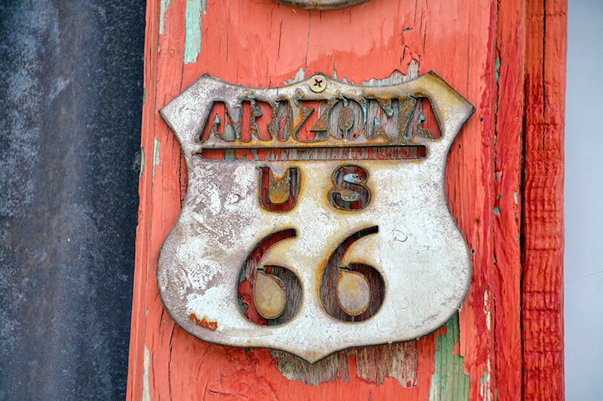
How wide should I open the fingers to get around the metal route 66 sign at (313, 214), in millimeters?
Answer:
154 millimeters, roughly.
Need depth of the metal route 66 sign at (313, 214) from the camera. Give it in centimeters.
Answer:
46.0 centimeters from the camera.
